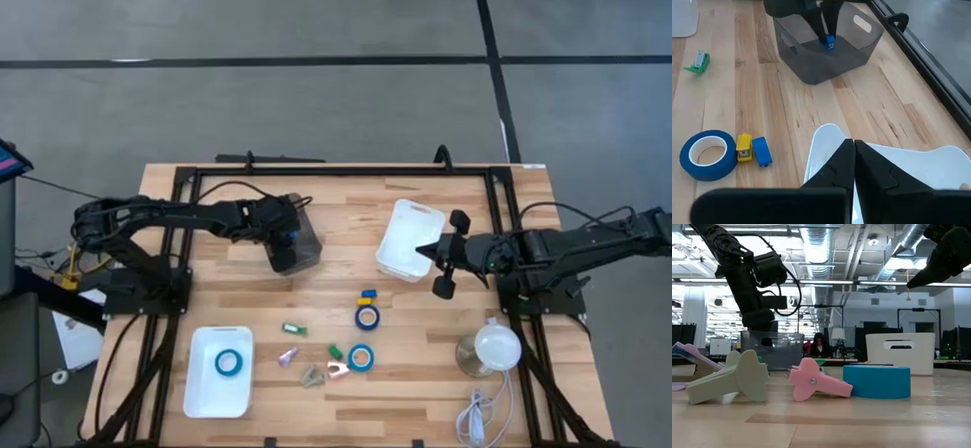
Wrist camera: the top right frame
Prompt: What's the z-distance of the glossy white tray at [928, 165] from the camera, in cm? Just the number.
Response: 27.1

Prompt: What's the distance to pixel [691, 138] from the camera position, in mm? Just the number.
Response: 267

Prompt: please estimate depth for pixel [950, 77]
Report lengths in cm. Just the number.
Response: 205.0

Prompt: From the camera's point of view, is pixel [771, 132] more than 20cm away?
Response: Yes.

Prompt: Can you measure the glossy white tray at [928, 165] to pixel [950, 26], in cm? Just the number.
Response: 335.1

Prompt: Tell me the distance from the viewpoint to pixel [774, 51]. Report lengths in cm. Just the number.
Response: 43.9

